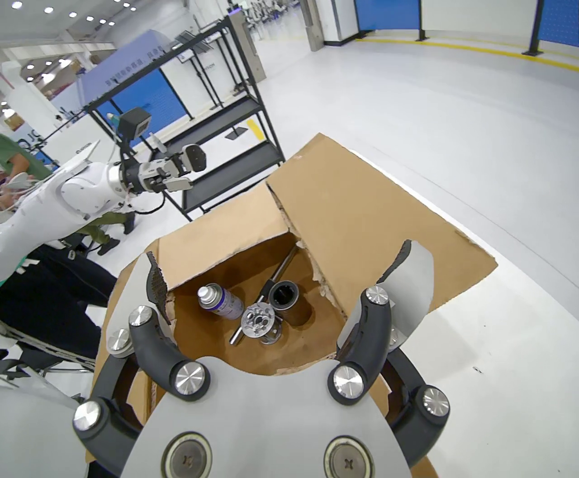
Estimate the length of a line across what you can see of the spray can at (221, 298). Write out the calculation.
Real size ~ 4.1 cm
Opposite edges: (214, 313), (226, 290)
Apparent size = sqrt((226 - 214)**2 + (313 - 290)**2) = 26 px
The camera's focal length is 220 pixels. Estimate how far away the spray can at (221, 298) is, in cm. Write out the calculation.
Distance from the camera = focal length * real size / apparent size = 220 * 4.1 / 26 = 34.7 cm
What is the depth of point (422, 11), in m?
2.413
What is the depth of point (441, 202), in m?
1.157
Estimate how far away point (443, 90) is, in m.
1.774
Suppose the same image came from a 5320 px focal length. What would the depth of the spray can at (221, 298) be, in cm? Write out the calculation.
Distance from the camera = focal length * real size / apparent size = 5320 * 4.1 / 26 = 838.9 cm
